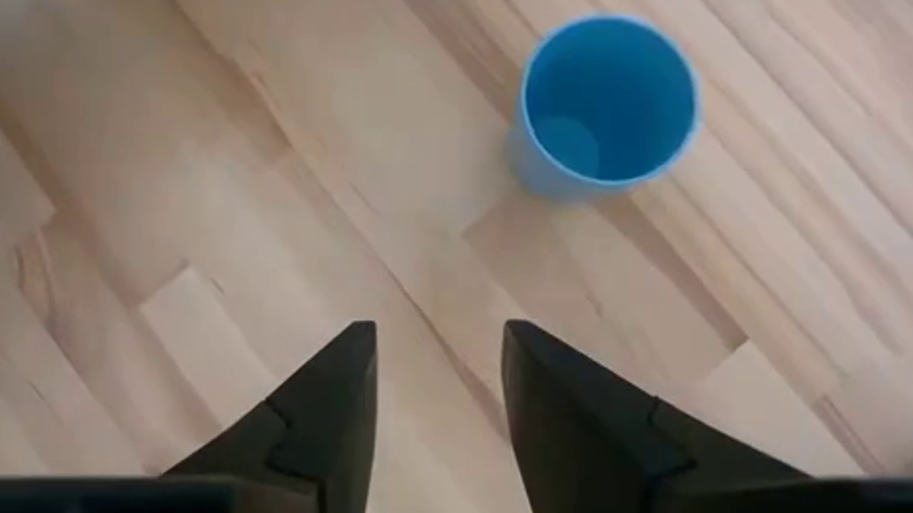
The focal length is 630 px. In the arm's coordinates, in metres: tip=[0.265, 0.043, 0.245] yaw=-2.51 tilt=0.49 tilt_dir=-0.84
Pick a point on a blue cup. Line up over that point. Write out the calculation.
Blue cup: at (608, 103)
Spot straight below the gripper: (431, 326)
Error right in the picture: about 0.098 m
Error up in the picture: about 0.123 m
Picture right, in the arm's axes = (cos(yaw), sin(yaw)) = (cos(-2.51), sin(-2.51)) = (-0.807, -0.590)
Picture up, in the arm's axes = (-sin(yaw), cos(yaw)) = (0.590, -0.807)
Move = error right * picture right + error up * picture up = 0.098 * (-0.807, -0.590) + 0.123 * (0.590, -0.807) = (-0.007, -0.157) m
New position = tip + move = (0.265, 0.043) + (-0.007, -0.157) = (0.258, -0.114) m
Distance to move = sqrt((-0.007)^2 + (-0.157)^2) = 0.157 m
Lined up before the move (within 0.02 m)? 0.157 >= 0.02, so no
